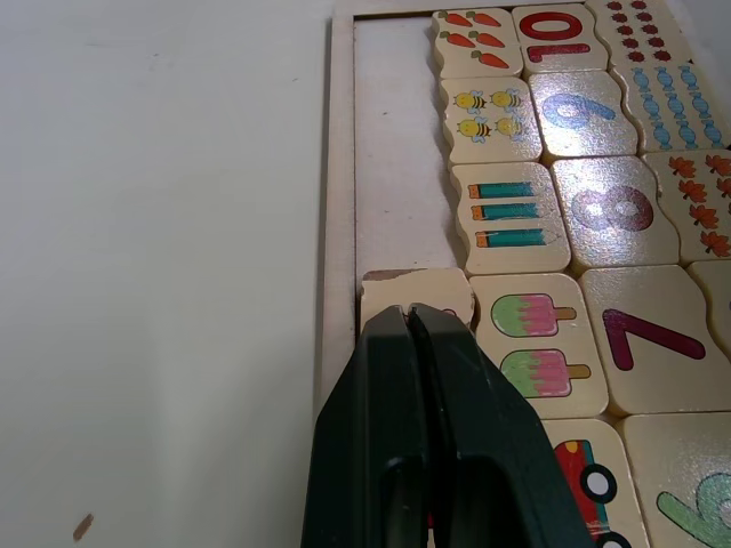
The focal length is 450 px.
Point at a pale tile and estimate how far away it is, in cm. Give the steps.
Location: (417, 289)
Opposite edges: (360, 300), (475, 297)
Apparent span = sqrt((475 - 360)**2 + (300 - 297)**2) = 115 px
Real span ~ 2.8 cm
Depth = focal length * real span / apparent span = 450 * 2.8 / 115 = 11.0 cm
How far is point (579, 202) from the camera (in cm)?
12.3
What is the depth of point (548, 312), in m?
0.109
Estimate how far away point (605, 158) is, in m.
0.130
